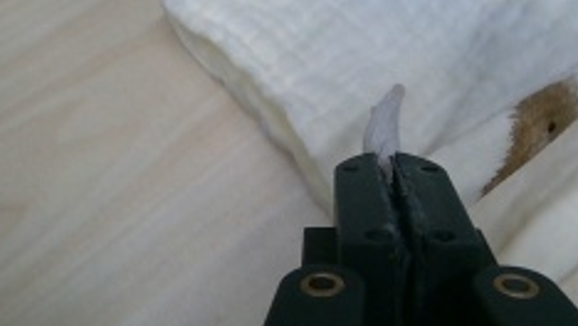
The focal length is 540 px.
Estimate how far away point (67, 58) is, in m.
0.18
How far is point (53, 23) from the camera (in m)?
0.19
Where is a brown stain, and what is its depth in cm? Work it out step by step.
Location: (547, 109)
Edges: (512, 118), (539, 150)
Apparent size = √((539 - 512)² + (150 - 118)²) = 42 px
Real size ≈ 1.2 cm
Distance = focal length × real size / apparent size = 540 × 1.2 / 42 = 15.4 cm
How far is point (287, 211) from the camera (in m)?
0.16
